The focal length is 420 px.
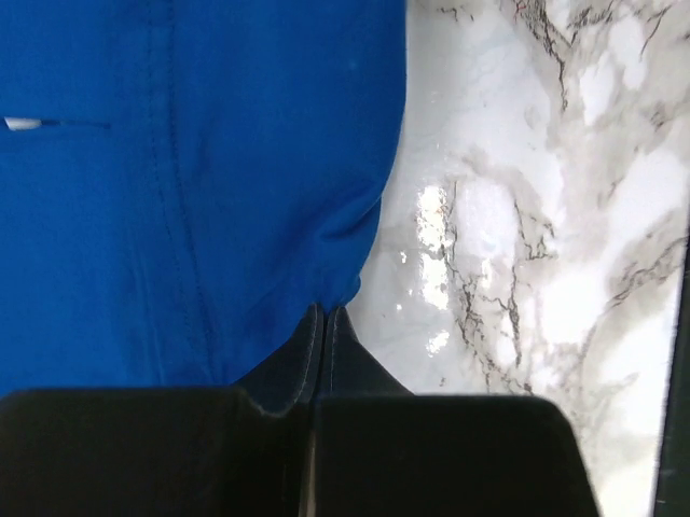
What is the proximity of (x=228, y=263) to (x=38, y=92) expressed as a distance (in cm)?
9.0

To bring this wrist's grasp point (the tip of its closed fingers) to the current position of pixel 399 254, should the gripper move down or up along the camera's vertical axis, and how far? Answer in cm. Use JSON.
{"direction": "up", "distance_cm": 2.2}

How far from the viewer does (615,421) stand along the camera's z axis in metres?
0.206

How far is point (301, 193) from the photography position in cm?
16.2

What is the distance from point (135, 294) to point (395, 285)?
0.106m

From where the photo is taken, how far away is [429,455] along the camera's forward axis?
30 millimetres

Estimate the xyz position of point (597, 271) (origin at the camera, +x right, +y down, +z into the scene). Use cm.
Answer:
(11.2, 0.4, 18.7)

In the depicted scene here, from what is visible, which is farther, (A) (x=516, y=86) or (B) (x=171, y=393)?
(A) (x=516, y=86)

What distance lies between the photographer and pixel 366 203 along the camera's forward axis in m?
0.164

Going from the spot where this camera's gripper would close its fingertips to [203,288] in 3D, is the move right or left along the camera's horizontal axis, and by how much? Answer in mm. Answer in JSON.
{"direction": "left", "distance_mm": 51}

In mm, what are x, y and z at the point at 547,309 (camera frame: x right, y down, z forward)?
(90, 21, 189)

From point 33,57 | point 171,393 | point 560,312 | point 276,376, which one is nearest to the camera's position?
point 171,393

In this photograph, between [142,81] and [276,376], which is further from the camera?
[142,81]

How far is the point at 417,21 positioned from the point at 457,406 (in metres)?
0.164

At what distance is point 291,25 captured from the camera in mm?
149

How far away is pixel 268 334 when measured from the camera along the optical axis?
17.1cm

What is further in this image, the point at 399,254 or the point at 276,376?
the point at 399,254

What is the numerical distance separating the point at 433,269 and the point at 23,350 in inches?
6.81

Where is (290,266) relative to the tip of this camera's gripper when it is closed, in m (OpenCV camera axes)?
(-0.016, -0.018, 0.018)

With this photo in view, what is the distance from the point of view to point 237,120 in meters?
0.155

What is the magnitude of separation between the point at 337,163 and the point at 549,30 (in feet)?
0.321

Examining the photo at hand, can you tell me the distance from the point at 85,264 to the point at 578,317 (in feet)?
0.691

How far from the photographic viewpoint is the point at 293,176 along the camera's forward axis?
6.31 inches

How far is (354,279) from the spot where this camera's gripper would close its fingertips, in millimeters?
28

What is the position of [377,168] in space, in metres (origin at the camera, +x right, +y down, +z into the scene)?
(0.012, -0.037, 0.163)

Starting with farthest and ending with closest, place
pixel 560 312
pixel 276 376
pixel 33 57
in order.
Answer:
pixel 560 312 > pixel 33 57 > pixel 276 376

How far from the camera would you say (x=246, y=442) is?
0.141 feet
